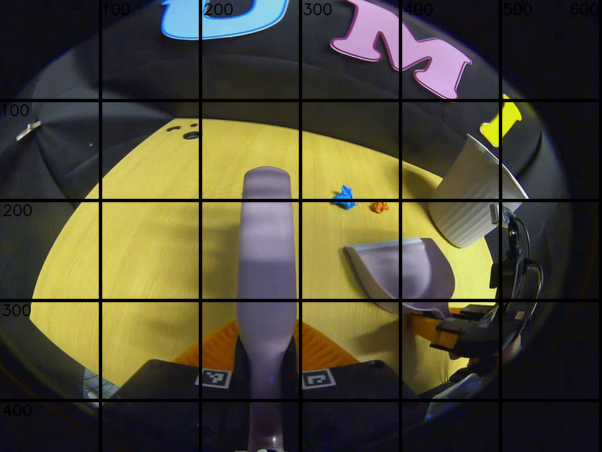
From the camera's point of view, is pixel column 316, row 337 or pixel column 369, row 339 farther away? From the camera's viewpoint, the farther of pixel column 369, row 339 and pixel column 316, row 337 is pixel column 369, row 339.
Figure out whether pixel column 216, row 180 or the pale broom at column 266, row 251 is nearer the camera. In the comparison between the pale broom at column 266, row 251 and pixel column 216, row 180, the closer to the camera is the pale broom at column 266, row 251.
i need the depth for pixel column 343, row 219 The z-distance from the camera to pixel column 343, row 219 is 36.5cm.
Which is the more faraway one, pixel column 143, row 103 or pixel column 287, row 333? Comparing pixel column 143, row 103 with pixel column 287, row 333, the object at greater depth is pixel column 143, row 103.
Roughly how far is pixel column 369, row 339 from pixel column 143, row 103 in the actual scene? The segment joining pixel column 369, row 339 and pixel column 143, row 103 has a length of 83.2cm.
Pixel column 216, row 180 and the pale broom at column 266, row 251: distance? The real-world distance between pixel column 216, row 180 and the pale broom at column 266, row 251 is approximately 29.5cm.
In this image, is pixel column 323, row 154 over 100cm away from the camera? no
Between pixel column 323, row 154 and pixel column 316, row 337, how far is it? The segment joining pixel column 316, row 337 and pixel column 323, row 154 has a length of 48.9cm.
